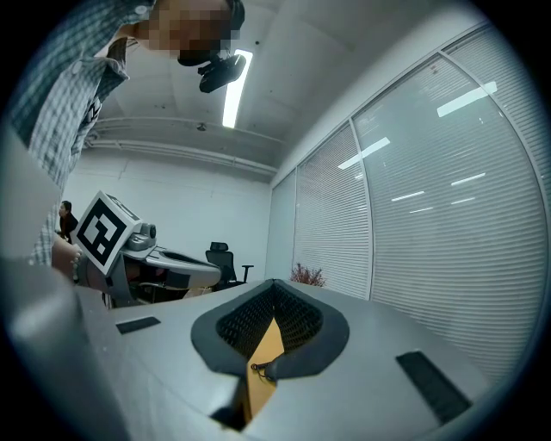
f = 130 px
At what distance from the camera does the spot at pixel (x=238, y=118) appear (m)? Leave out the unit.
2.23

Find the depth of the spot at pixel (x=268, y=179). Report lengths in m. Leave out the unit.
3.00

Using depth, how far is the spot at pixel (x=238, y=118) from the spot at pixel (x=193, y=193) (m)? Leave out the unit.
1.85

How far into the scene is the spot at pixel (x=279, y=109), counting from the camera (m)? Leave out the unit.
2.03

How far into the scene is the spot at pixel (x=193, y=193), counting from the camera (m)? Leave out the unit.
2.51

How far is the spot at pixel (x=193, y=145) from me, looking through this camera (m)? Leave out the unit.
2.55

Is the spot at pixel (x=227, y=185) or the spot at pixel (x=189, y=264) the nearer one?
spot at pixel (x=189, y=264)

